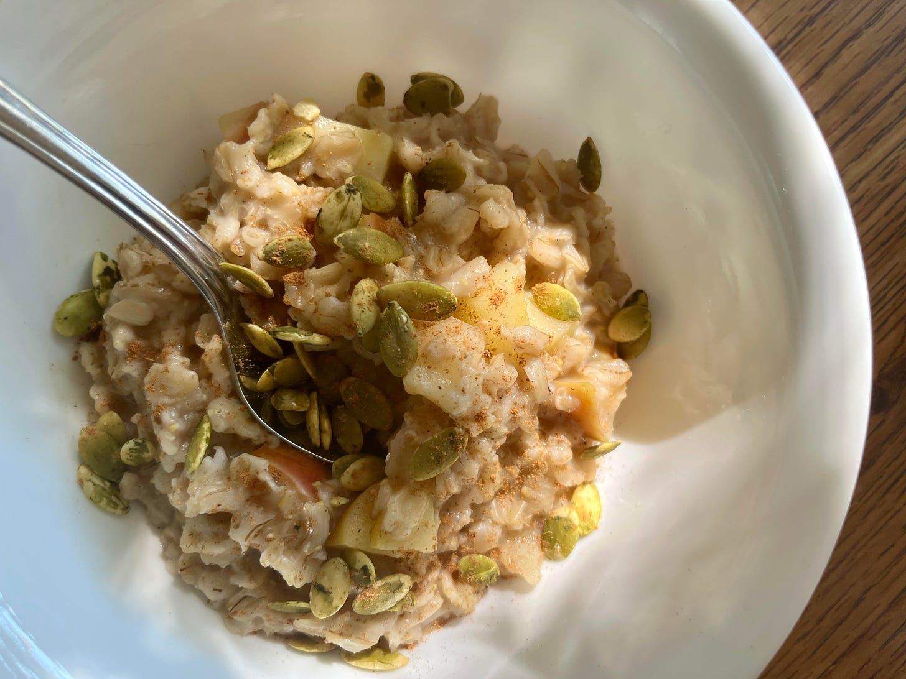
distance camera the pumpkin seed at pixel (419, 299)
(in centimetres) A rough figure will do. ~13 cm.
